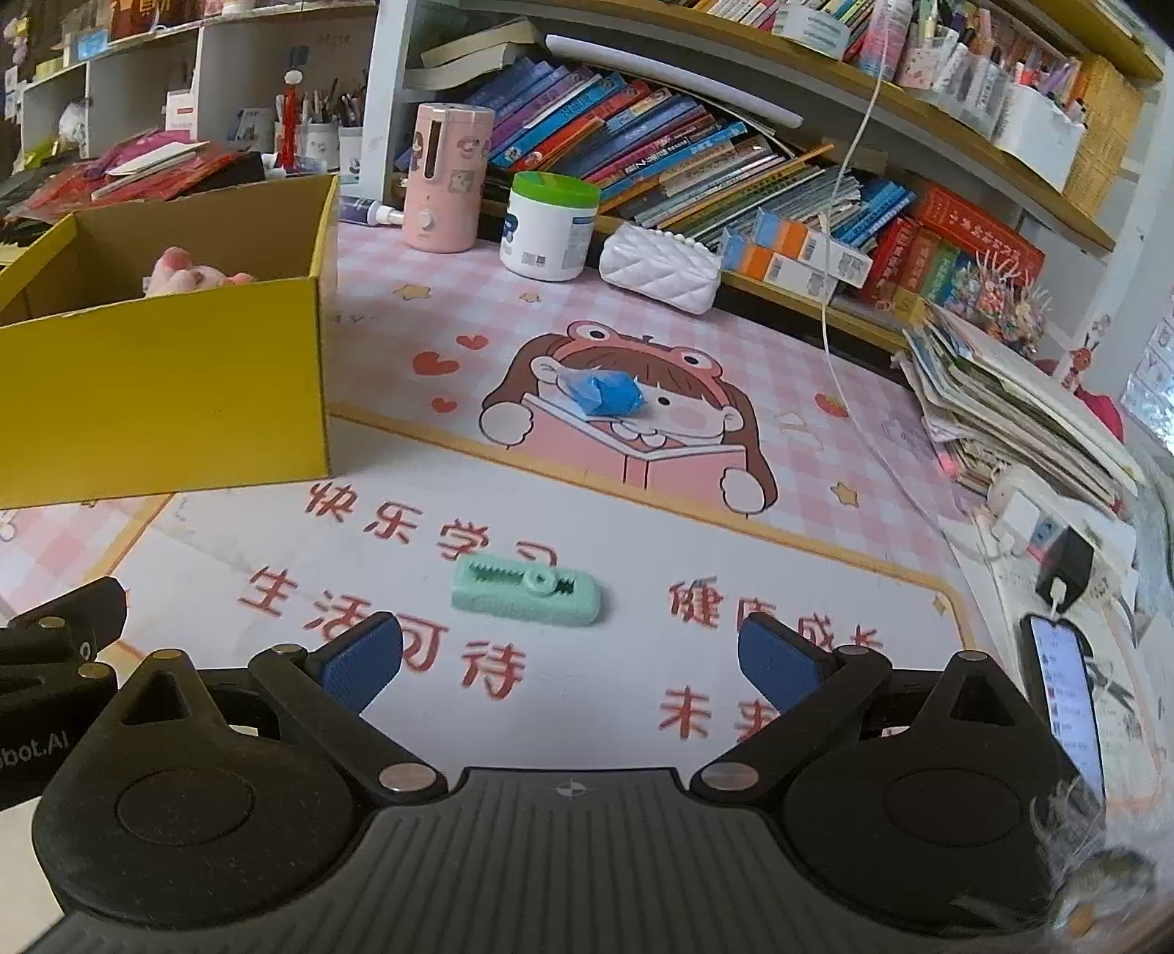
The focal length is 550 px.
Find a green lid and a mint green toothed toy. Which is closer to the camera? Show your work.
Green lid: at (555, 190), depth ≈ 46.2 cm
Mint green toothed toy: at (527, 591), depth ≈ 23.9 cm
Depths: 23.9 < 46.2
Answer: mint green toothed toy
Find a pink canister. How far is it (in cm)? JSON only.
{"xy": [445, 177], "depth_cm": 48.0}
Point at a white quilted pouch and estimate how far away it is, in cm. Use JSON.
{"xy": [661, 268], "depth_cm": 50.7}
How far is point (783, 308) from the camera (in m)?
0.589
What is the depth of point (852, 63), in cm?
40.8
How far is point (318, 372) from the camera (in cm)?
23.3
